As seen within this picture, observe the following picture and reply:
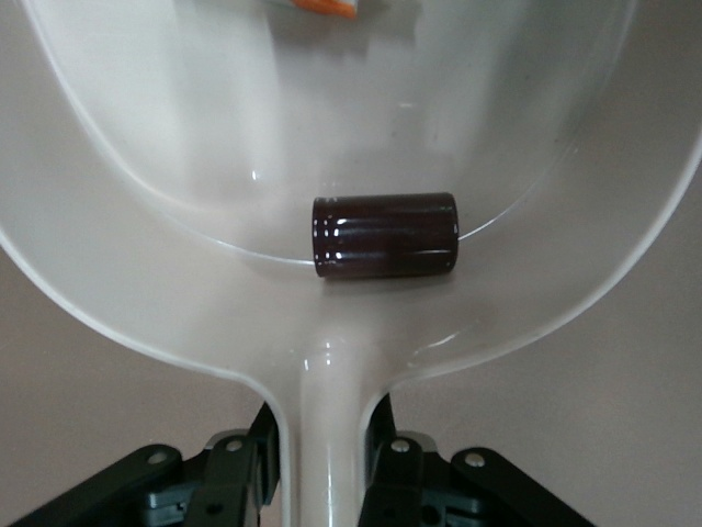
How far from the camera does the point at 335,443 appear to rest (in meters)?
0.135

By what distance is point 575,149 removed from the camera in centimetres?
15.9

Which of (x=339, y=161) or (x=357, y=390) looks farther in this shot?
(x=339, y=161)

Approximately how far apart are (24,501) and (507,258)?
0.954 ft

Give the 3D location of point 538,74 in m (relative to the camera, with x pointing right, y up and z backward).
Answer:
(0.069, 0.073, -0.158)

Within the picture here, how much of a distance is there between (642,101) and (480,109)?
5.3cm

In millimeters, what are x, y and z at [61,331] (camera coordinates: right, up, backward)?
(-138, -30, -199)

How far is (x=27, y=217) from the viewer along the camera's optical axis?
0.134m

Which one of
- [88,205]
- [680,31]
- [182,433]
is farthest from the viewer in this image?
[182,433]

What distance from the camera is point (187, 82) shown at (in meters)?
0.164

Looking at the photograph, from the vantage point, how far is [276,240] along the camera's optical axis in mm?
181

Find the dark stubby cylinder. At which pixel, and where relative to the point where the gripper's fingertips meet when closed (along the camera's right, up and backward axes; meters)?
(384, 236), offset (0.022, 0.074, 0.001)

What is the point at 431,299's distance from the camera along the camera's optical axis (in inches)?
6.51

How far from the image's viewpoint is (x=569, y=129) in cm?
16.0

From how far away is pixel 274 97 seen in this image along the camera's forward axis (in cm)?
16.6

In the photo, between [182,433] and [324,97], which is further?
[182,433]

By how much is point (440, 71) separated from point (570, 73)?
0.156ft

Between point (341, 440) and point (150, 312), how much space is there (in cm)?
7.8
